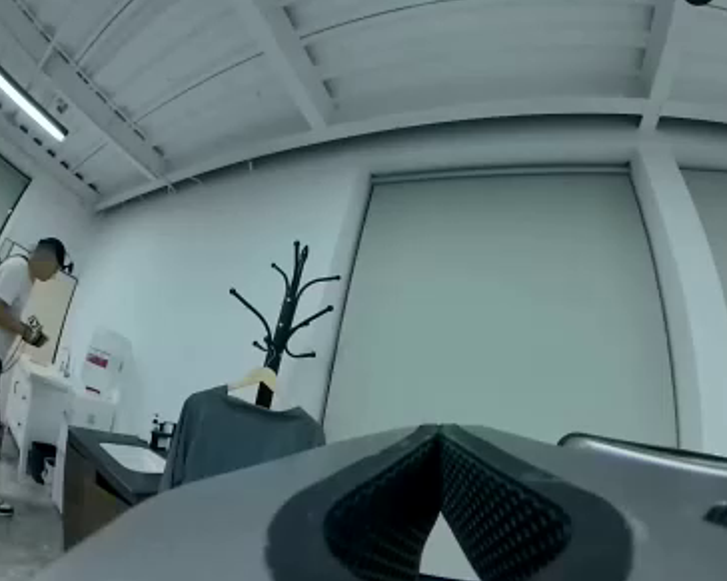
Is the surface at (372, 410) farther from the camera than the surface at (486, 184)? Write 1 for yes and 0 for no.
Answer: 0
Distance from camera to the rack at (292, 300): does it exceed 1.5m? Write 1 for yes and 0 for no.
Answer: 0
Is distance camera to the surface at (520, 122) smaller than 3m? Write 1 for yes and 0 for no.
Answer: 1
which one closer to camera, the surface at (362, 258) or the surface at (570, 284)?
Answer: surface at (570, 284)
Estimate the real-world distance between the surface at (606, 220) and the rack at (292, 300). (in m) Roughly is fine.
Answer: 1.6
